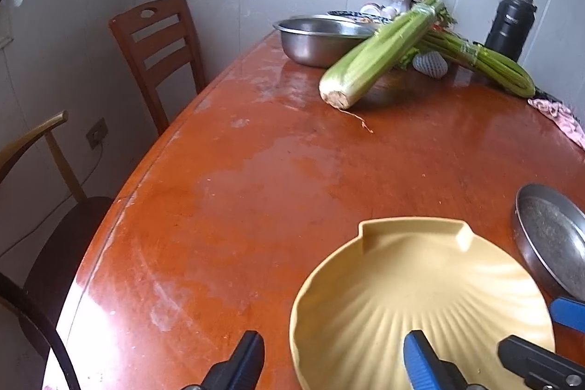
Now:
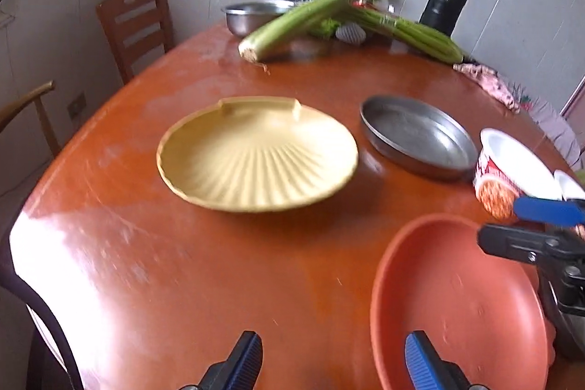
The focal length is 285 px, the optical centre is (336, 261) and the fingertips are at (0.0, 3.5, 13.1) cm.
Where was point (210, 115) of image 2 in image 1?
[347, 251]
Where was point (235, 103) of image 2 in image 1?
[376, 224]
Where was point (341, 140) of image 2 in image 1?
[528, 289]
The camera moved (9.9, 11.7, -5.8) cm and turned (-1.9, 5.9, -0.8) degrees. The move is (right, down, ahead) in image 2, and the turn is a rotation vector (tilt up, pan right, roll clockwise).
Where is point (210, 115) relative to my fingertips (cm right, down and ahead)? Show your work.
Match in image 1: (347, 251)
Lens distortion: too large to triangulate
Estimated depth ≈ 20.4 cm
Right of the camera ≈ -10.8 cm
Down from the camera ≈ -12.6 cm
Offset = (right, down, depth) - fingertips = (-10.8, -12.6, 20.4) - (0.0, 3.5, 13.1) = (-10.8, -16.1, 7.3) cm
Would closing now pinch that exact spot? no
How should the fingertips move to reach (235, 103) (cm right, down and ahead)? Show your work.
Match in image 1: (376, 224)
Lens distortion: too large to triangulate
Estimated depth ≈ 21.7 cm
Right of the camera ≈ -9.1 cm
Down from the camera ≈ -14.4 cm
Offset = (right, down, depth) - fingertips = (-9.1, -14.4, 21.7) - (0.0, 3.5, 13.1) = (-9.1, -17.9, 8.6) cm
Would closing now pinch that exact spot? no
